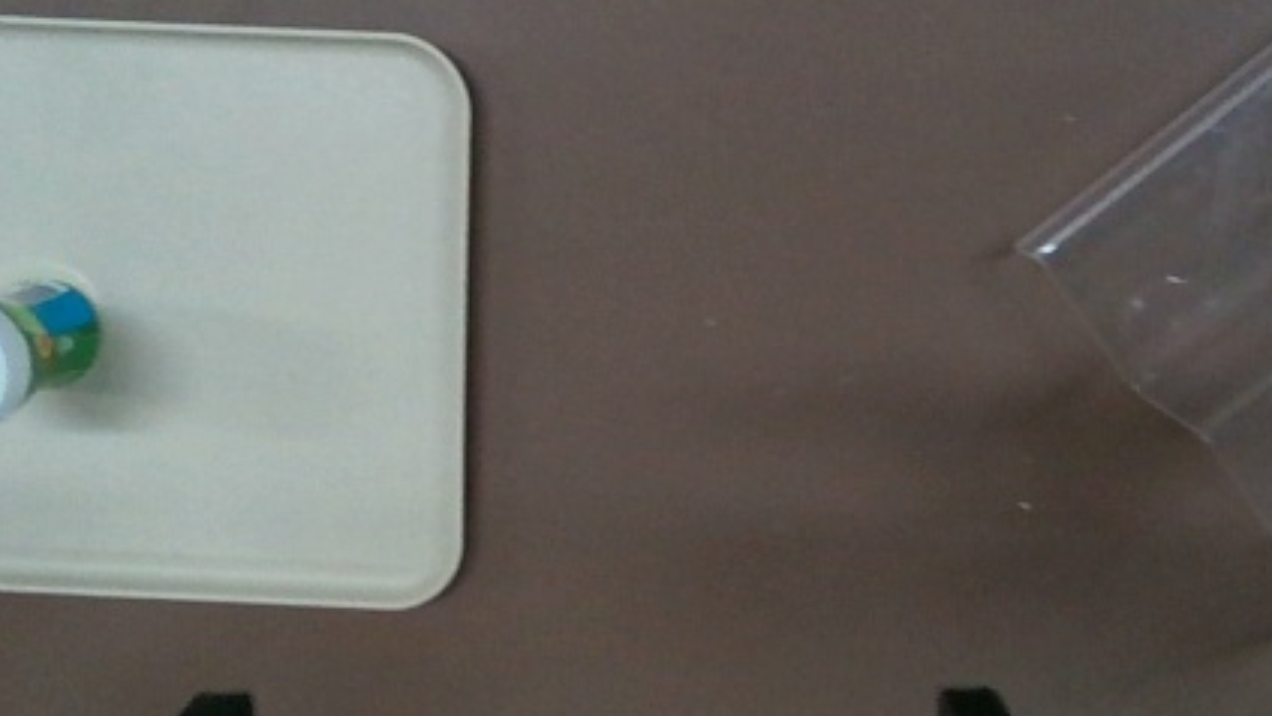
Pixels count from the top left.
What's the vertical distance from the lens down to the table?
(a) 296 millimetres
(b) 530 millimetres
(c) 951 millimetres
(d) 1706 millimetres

b

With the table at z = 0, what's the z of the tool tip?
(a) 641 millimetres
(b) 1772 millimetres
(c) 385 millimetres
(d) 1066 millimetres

c

